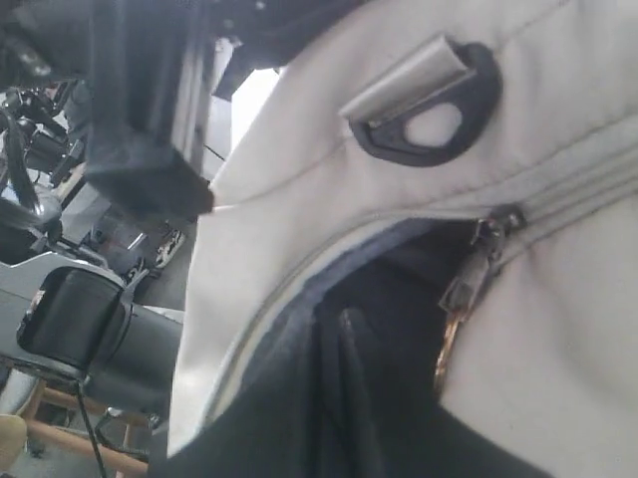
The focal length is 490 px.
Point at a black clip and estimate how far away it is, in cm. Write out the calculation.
Location: (475, 94)
Edge pixels: (377, 158), (499, 72)
Apparent span = √((499 - 377)² + (158 - 72)²) = 149 px
Actual span ≈ 4.4 cm
Distance from the camera = focal length · actual span / apparent span = 490 · 4.4 / 149 = 14.5 cm
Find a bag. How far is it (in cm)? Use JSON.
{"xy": [429, 188], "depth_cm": 16.1}
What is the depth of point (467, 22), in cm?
14.3
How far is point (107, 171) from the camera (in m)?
0.10
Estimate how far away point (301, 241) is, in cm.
17.3
